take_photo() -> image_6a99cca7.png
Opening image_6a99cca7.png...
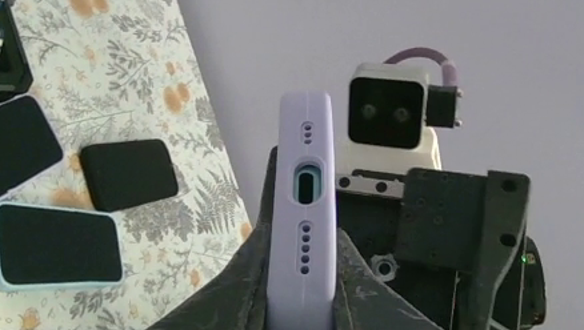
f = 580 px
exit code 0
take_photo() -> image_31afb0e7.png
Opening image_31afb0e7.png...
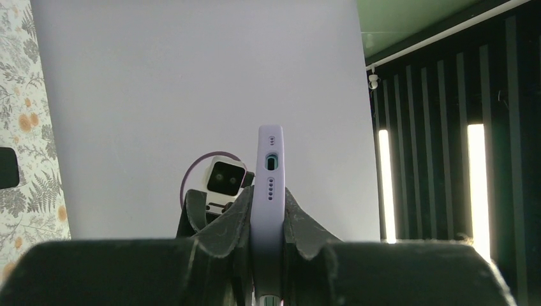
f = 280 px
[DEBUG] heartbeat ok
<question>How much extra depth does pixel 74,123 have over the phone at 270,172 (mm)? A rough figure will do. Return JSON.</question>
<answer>{"value_mm": 619}</answer>
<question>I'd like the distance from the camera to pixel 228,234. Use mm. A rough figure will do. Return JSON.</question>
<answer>{"value_mm": 80}</answer>
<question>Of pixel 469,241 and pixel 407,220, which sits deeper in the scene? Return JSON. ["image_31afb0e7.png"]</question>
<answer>{"value": "pixel 407,220"}</answer>
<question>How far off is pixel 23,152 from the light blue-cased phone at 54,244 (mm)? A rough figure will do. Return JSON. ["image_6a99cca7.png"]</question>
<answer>{"value_mm": 88}</answer>
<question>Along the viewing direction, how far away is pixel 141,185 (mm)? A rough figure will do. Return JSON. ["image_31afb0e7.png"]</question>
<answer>{"value_mm": 781}</answer>
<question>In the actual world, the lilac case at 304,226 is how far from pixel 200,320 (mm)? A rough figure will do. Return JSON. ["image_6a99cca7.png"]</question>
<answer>{"value_mm": 26}</answer>
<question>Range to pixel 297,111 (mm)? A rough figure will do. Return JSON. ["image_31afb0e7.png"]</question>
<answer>{"value_mm": 882}</answer>
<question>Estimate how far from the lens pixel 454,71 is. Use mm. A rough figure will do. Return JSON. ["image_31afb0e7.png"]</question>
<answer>{"value_mm": 1890}</answer>
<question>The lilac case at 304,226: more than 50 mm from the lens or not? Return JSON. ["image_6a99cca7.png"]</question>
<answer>{"value": true}</answer>
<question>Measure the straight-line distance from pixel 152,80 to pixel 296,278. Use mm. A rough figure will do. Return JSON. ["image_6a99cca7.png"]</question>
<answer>{"value_mm": 722}</answer>
